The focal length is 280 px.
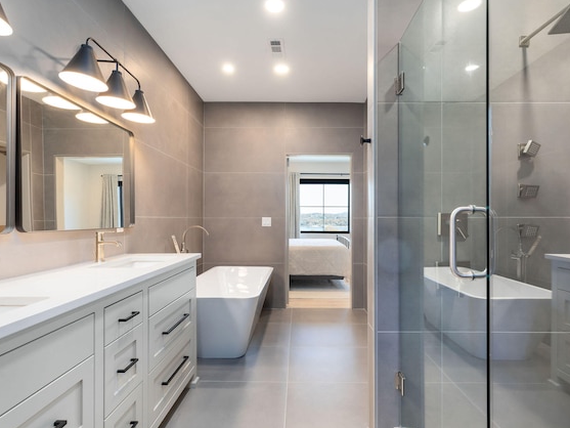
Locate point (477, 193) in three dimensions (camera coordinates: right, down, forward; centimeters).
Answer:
(71, -8, 100)

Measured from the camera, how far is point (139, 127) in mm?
2214

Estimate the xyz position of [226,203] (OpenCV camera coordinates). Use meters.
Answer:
(-0.75, -0.14, 3.70)

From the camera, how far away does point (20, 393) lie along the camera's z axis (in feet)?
2.43

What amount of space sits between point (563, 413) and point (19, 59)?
2.46 metres

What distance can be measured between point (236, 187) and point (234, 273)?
1098mm

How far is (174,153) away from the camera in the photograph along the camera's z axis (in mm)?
2820

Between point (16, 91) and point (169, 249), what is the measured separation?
5.44 ft

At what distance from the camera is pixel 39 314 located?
0.76 meters

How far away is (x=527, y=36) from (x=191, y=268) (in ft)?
6.74

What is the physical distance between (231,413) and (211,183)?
2.62m

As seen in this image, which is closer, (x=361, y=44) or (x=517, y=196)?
(x=517, y=196)

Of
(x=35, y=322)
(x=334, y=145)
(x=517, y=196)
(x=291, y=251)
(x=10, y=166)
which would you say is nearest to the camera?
(x=35, y=322)

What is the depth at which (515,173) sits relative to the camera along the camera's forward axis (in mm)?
954

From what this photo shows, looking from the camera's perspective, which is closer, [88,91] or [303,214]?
[88,91]

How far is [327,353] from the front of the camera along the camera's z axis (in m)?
2.44

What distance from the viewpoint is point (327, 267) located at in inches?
179

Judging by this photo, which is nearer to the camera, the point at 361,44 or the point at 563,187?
the point at 563,187

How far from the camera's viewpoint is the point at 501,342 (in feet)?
3.15

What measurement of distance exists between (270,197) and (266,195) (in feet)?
0.20

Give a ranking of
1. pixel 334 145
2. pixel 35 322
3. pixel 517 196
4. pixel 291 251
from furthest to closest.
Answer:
pixel 291 251 → pixel 334 145 → pixel 517 196 → pixel 35 322

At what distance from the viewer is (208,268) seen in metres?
3.68

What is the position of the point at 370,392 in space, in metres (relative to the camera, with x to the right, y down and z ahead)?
(0.48, 0.99, 1.54)
